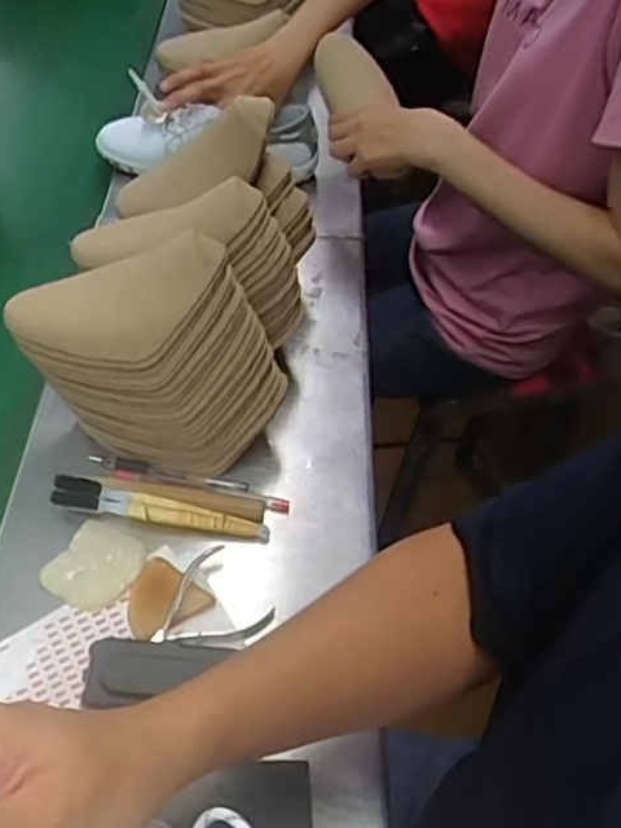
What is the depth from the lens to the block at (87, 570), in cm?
57.4
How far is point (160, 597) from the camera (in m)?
0.549
